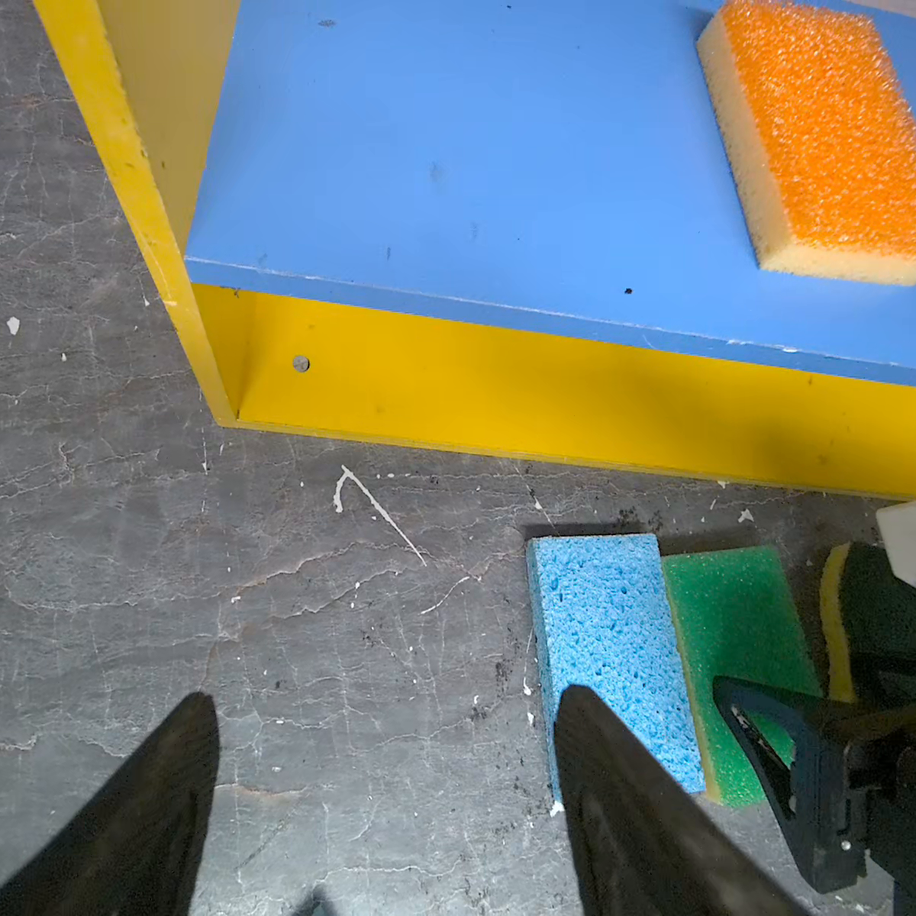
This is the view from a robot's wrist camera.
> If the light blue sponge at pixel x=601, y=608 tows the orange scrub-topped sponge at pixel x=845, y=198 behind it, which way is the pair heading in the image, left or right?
left
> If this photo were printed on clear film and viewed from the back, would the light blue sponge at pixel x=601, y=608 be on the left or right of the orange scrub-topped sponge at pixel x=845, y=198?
right
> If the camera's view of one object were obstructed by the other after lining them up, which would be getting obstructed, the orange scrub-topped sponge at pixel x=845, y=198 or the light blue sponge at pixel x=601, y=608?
the light blue sponge
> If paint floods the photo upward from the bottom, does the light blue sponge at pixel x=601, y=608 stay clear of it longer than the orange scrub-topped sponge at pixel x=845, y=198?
no
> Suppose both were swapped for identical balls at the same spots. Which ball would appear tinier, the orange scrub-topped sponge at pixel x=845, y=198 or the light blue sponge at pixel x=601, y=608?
the light blue sponge
